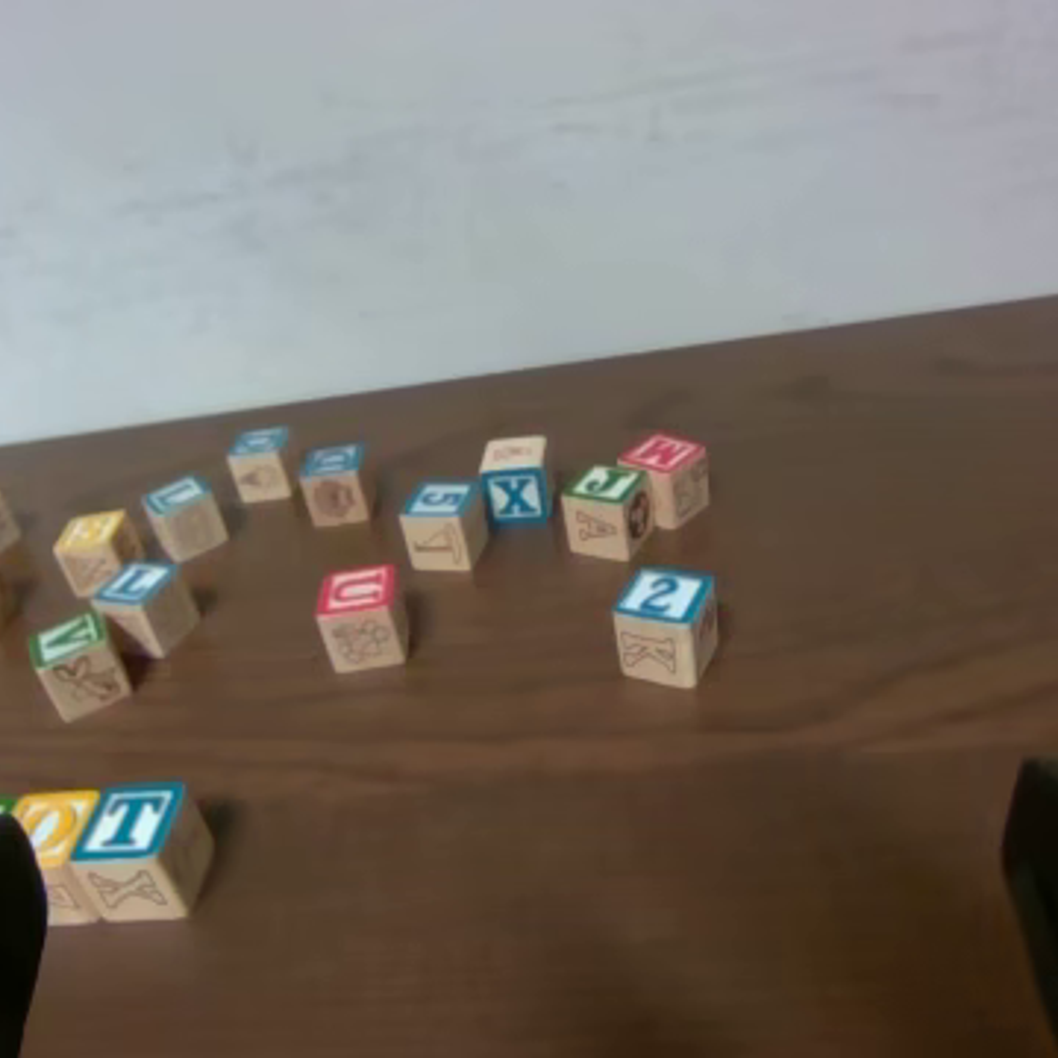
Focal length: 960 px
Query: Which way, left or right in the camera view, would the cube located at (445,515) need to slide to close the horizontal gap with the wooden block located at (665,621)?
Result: right
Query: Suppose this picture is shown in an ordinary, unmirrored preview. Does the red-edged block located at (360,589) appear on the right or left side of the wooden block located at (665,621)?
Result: left
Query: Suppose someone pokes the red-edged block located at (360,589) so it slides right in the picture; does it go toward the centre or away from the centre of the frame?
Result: toward the centre
